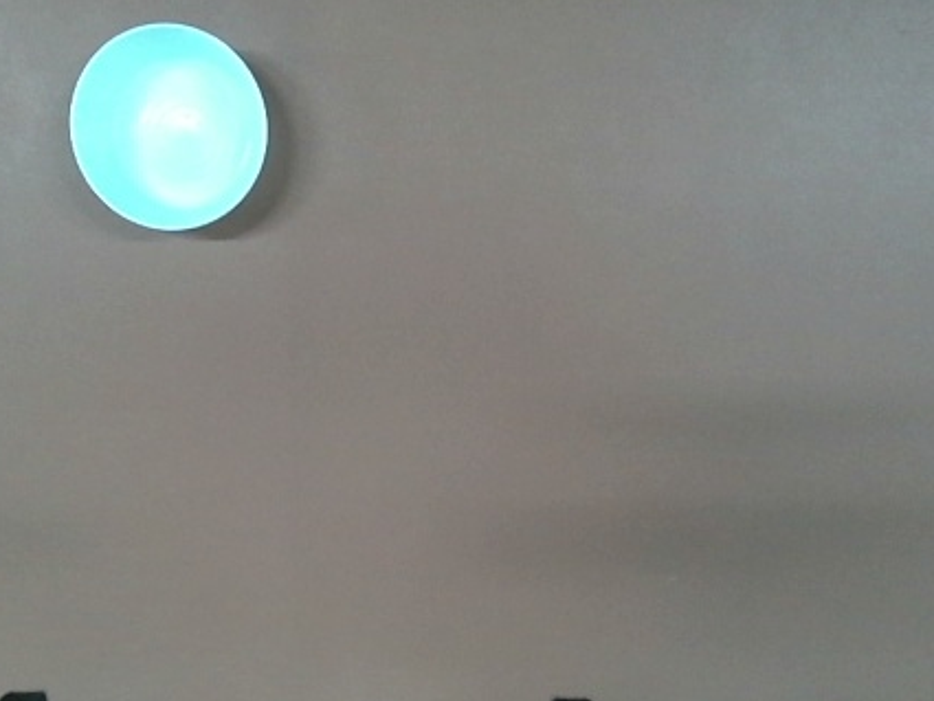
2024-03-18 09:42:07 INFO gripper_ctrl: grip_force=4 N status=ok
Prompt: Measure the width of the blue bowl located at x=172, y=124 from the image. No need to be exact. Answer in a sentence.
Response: A gripper closing on the blue bowl located at x=172, y=124 needs an opening of about 0.12 m.

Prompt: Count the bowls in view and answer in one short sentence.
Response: There is one bowl.

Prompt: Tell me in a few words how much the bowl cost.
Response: Can't tell from the photo.

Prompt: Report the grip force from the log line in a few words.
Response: 4 N

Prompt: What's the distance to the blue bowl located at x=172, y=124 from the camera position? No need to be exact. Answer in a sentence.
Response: From the lens, the blue bowl located at x=172, y=124 is about 0.54 m away.

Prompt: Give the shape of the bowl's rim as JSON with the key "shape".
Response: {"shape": "round"}

